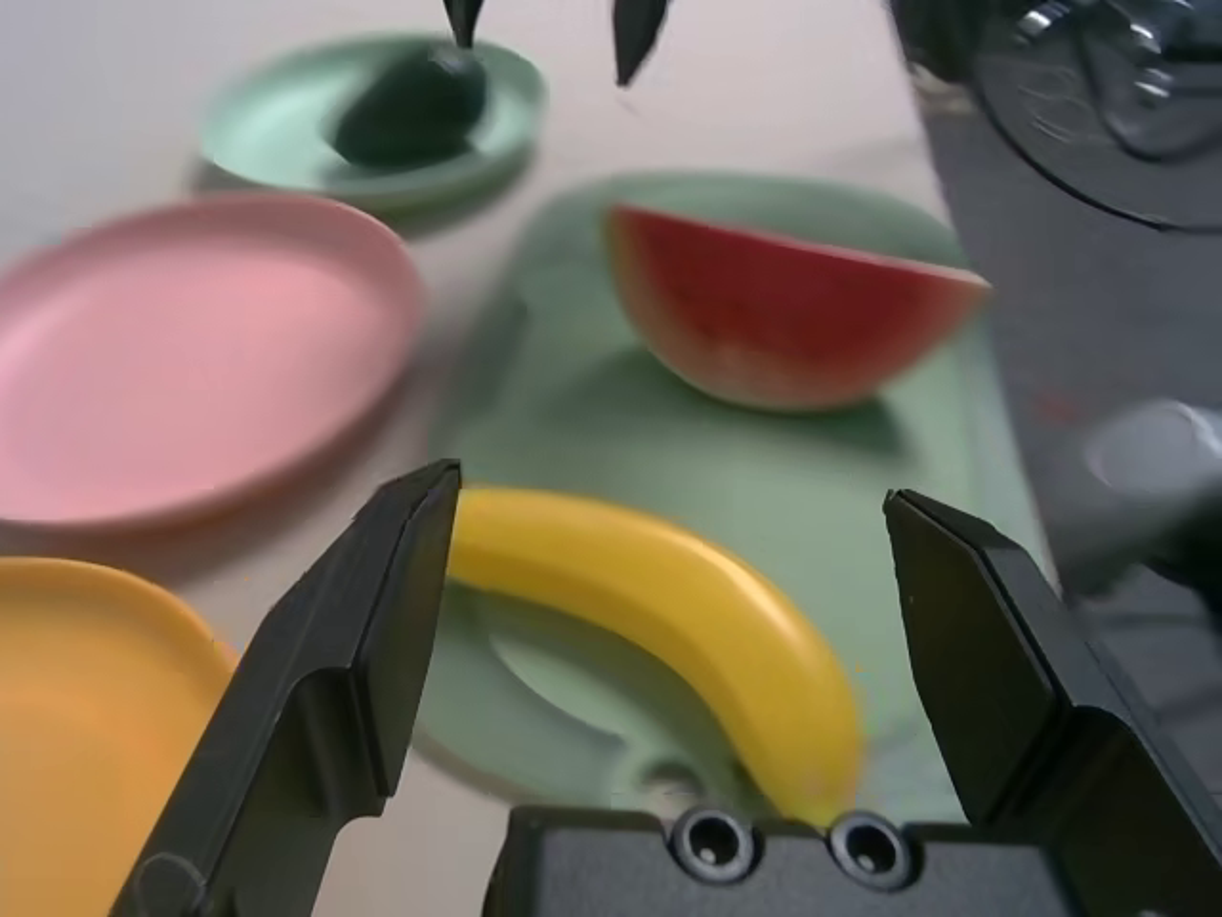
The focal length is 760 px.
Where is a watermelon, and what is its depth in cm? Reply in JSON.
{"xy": [774, 323], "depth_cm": 25.1}
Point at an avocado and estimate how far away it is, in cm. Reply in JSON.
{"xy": [413, 115], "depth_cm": 38.8}
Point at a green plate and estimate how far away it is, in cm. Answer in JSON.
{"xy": [270, 125], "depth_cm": 43.8}
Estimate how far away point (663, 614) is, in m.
0.196
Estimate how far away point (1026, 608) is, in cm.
8.9
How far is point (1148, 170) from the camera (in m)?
2.049
